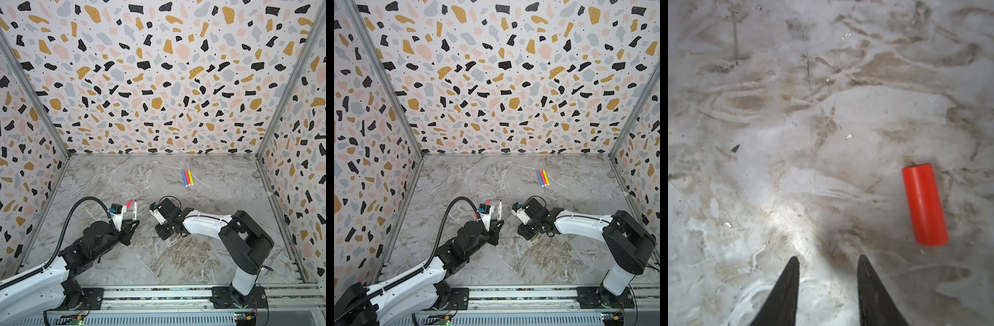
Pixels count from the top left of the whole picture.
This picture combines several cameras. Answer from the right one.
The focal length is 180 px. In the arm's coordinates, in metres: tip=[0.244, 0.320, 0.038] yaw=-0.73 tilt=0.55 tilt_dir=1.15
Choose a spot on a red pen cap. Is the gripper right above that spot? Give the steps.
Red pen cap: at (925, 204)
Going straight down, the gripper lands at: (832, 249)
Offset right in the picture ≈ 0.052 m
Offset up in the picture ≈ 0.029 m
Picture right, in the arm's axes = (cos(yaw), sin(yaw)) = (cos(-0.73), sin(-0.73)) = (0.745, -0.667)
Picture up, in the arm's axes = (-sin(yaw), cos(yaw)) = (0.667, 0.745)
Move = offset right × picture right + offset up × picture up = 0.052 × (0.745, -0.667) + 0.029 × (0.667, 0.745) = (0.058, -0.013) m
Goal = tip + move = (0.244, 0.320) + (0.058, -0.013) = (0.302, 0.307) m
Distance to move = √(0.058² + (-0.013)²) = 0.059 m
Lined up (within 0.02 m)? 0.059 ≥ 0.02, so no
